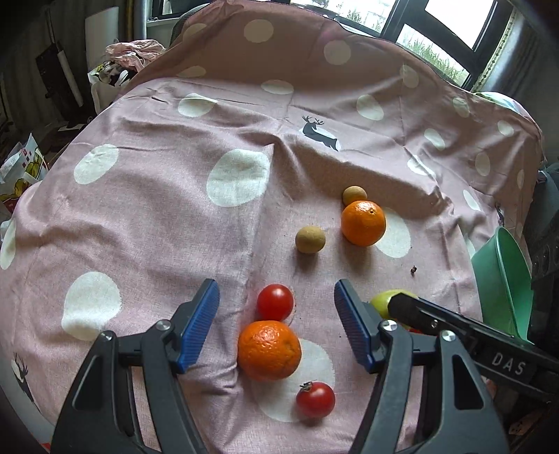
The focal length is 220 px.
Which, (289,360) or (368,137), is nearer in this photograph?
(289,360)

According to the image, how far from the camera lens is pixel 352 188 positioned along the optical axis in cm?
22.3

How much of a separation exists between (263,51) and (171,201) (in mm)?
414

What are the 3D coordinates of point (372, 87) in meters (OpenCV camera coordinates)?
(0.209, -0.318, 0.373)

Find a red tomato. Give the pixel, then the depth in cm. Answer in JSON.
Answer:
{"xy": [275, 302], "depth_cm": 14.0}

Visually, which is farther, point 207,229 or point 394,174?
point 394,174

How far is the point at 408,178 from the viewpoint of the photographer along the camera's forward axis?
0.256 meters

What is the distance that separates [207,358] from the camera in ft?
0.342

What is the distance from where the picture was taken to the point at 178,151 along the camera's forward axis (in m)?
0.218

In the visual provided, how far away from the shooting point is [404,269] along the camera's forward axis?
0.681 feet

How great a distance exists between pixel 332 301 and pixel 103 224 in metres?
0.224

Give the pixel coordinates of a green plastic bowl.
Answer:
(503, 279)

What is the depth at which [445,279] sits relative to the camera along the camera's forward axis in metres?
0.198

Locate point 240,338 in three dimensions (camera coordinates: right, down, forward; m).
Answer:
(-0.024, 0.067, 0.117)

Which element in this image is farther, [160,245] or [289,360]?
[160,245]

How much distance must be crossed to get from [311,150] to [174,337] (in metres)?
0.216

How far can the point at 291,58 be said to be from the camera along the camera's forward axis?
0.365 metres

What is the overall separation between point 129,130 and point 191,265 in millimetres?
229

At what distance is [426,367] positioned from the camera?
0.061 meters
